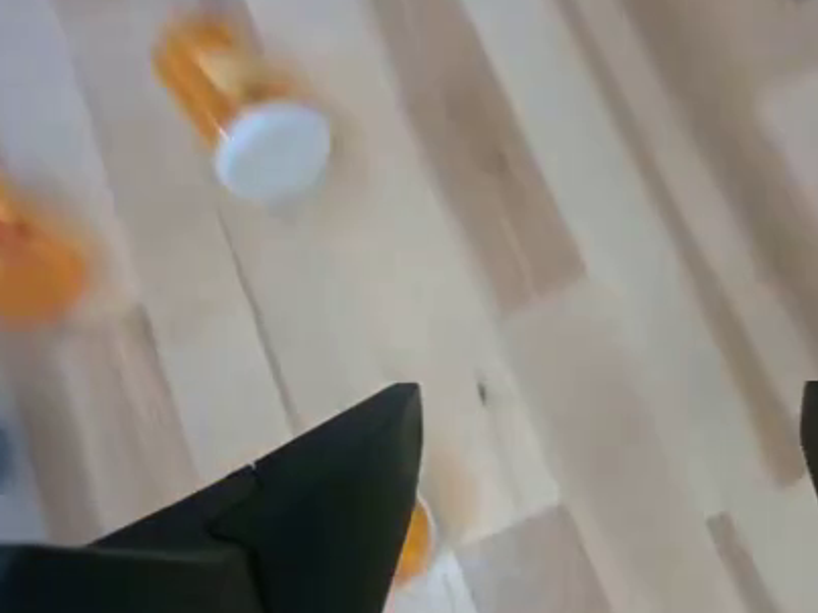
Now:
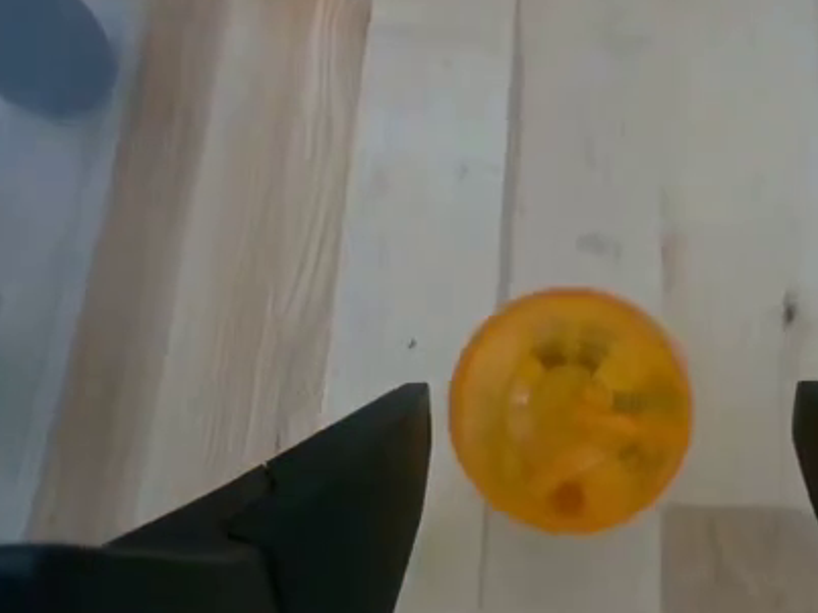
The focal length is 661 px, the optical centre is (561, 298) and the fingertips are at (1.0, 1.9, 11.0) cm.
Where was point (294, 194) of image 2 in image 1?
[156, 465]
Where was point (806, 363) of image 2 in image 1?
[507, 423]
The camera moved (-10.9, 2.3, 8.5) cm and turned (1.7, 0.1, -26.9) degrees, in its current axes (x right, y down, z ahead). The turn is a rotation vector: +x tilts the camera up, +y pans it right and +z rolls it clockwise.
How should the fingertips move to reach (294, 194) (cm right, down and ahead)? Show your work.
Match in image 1: (156, 465)
Lens distortion: small
Without the rotation = (156, 465) rotated by (-1.7, -0.1, 26.9) degrees = (117, 282)
Disparity in x = 117 - 294 = -177 px
Pixels from centre = 117 - 561 = -444 px
Depth = (focal length · move right - pixels from centre · move ahead) / disparity = (661 · (-10.9) - (-444) · 8.5) / (-177) = (-7204.9 - (-3774)) / (-177) = -3430.9 / (-177) = 19.4 cm
Right of the camera = (x - centre x) · depth / focal length = (294 - 561) · 19.4 / 661 = -7.8 cm
Down from the camera = (y - centre y) · depth / focal length = (194 - 298) · 19.4 / 661 = -3.1 cm
From the fingertips = (right, down, depth) - fingertips = (-7.8, -3.1, 19.4) - (1.0, 1.9, 11.0) = (-8.8, -5.0, 8.4) cm
If I closed now, would that point be between the fingertips? no
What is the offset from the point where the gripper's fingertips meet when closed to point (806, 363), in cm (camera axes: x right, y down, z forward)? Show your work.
Match in image 1: (507, 423)
Lens distortion: small
Without the rotation = (507, 423) rotated by (-1.7, -0.1, 26.9) degrees = (450, 404)
Disparity in x = 450 - 806 = -356 px
Pixels from centre = 450 - 561 = -111 px
Depth = (focal length · move right - pixels from centre · move ahead) / disparity = (661 · (-10.9) - (-111) · 8.5) / (-356) = (-7204.9 - (-943.5)) / (-356) = -6261.4 / (-356) = 17.6 cm
Right of the camera = (x - centre x) · depth / focal length = (806 - 561) · 17.6 / 661 = 6.5 cm
Down from the camera = (y - centre y) · depth / focal length = (363 - 298) · 17.6 / 661 = 1.7 cm
From the fingertips = (right, down, depth) - fingertips = (6.5, 1.7, 17.6) - (1.0, 1.9, 11.0) = (5.5, -0.2, 6.6) cm
If I closed now, would that point be between the fingertips? no
